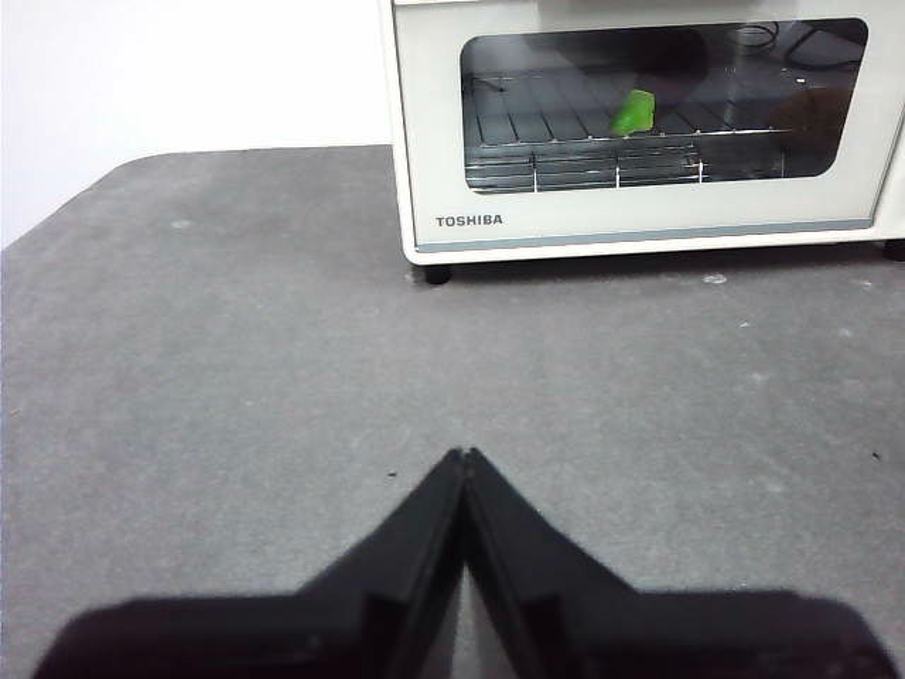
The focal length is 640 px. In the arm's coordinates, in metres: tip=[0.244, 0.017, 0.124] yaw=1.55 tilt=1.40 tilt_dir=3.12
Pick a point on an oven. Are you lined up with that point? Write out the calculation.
Oven: pixel (637, 128)
Going straight down, the gripper lands: below the image
Gap right in the image: about 0.103 m
Gap up in the image: about 0.296 m
Image right, in the arm's axes = (cos(yaw), sin(yaw)) = (cos(1.55), sin(1.55)) = (0.021, 1.000)
Image up, in the arm's axes = (-sin(yaw), cos(yaw)) = (-1.000, 0.021)
Move = gap right * image right + gap up * image up = 0.103 * (0.021, 1.000) + 0.296 * (-1.000, 0.021) = (-0.294, 0.109) m
Target = tip + move = (0.244, 0.017) + (-0.294, 0.109) = (-0.050, 0.126) m
Length of the move = sqrt((-0.294)^2 + 0.109^2) = 0.314 m
Lined up (within 0.02 m)? 0.314 >= 0.02, so no
